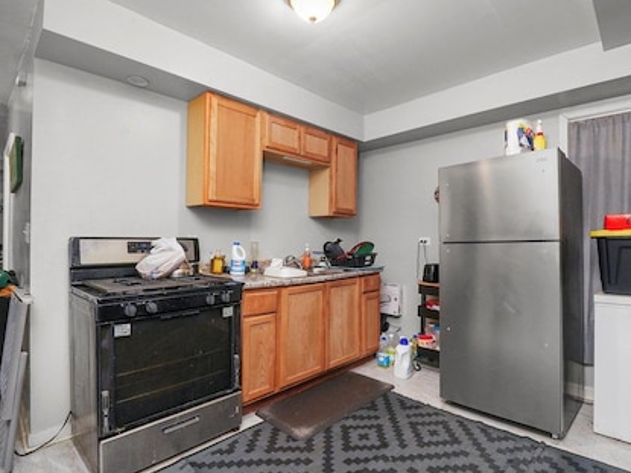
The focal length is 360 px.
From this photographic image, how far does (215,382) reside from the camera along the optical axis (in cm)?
224

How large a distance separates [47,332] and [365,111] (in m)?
3.40

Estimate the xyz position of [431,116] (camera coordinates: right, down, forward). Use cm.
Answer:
(113, -116, 338)

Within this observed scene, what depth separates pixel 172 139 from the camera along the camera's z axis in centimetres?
289

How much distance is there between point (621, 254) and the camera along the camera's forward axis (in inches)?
83.1

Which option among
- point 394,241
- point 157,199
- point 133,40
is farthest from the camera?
point 394,241

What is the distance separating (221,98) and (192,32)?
46 centimetres

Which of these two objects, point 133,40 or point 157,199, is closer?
point 133,40

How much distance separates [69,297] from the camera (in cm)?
239

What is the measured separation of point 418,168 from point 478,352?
2.11 meters

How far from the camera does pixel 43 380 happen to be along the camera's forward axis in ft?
7.58

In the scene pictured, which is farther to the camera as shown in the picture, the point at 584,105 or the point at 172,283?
the point at 584,105

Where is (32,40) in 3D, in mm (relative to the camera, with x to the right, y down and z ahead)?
(-1789, -1248, 2421)

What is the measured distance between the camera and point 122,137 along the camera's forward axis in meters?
2.64

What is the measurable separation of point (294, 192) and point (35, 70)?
2.19 metres

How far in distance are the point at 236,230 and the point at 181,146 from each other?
827 mm

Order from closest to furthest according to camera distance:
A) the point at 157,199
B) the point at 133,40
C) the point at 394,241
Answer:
the point at 133,40
the point at 157,199
the point at 394,241

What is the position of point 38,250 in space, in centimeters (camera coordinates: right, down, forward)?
(-168, 9, 230)

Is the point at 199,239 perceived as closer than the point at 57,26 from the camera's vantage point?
No

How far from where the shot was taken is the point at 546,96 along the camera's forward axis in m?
2.67

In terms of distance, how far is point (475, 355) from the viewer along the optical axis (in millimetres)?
2436

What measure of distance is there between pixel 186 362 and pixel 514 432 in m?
2.12

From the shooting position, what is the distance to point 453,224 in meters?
2.57
